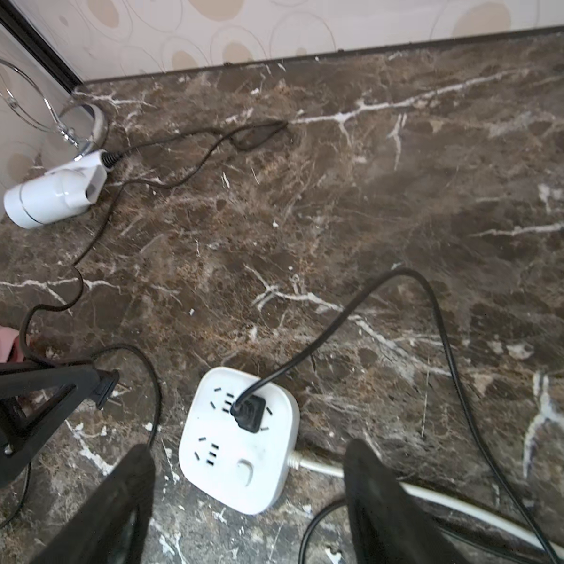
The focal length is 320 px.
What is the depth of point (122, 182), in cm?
50.7
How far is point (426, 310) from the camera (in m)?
0.279
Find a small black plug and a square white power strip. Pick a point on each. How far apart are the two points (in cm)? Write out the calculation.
Small black plug: at (249, 412), depth ≈ 27.0 cm
Square white power strip: at (234, 461), depth ≈ 26.8 cm
Gap in the image plane ≈ 4.0 cm
Depth gap = 27.0 - 26.8 = 0.2 cm
Distance = √(gap in the image plane² + depth gap²) = √(4.0² + 0.2²) = 4.0 cm
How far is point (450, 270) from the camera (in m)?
0.283
